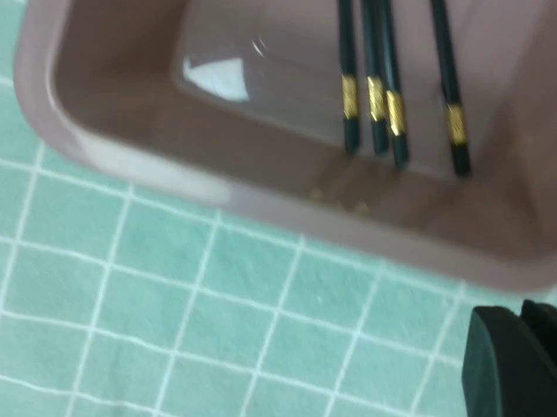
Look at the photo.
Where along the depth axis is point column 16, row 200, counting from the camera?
29.1 centimeters
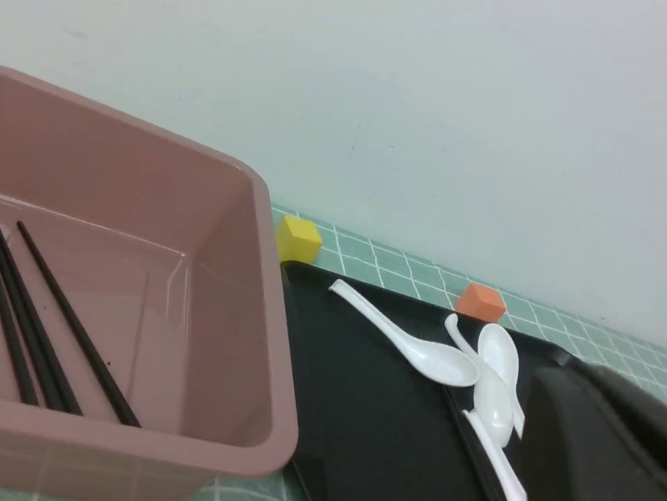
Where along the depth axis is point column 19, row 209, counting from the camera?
46.8 centimeters
